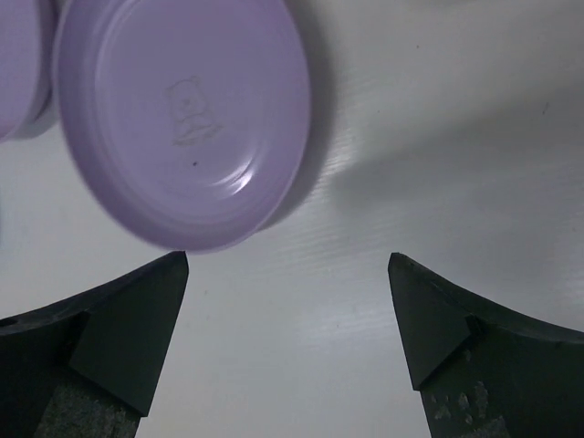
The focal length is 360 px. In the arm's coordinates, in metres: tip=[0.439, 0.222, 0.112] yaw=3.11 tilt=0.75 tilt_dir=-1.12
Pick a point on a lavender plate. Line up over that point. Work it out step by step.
Lavender plate: pixel (183, 95)
Going straight down, the gripper lands at: (348, 216)
Offset right in the picture ≈ -0.121 m
Offset up in the picture ≈ 0.079 m
Picture right, in the arm's axes = (cos(yaw), sin(yaw)) = (cos(3.11), sin(3.11)) = (-1.000, 0.032)
Picture up, in the arm's axes = (-sin(yaw), cos(yaw)) = (-0.032, -1.000)
Move = offset right × picture right + offset up × picture up = -0.121 × (-1.000, 0.032) + 0.079 × (-0.032, -1.000) = (0.118, -0.083) m
New position = tip + move = (0.439, 0.222) + (0.118, -0.083) = (0.557, 0.139) m
Length of the move = √(0.118² + (-0.083)²) = 0.144 m
Lined up already (within 0.02 m)? 0.144 ≥ 0.02, so no
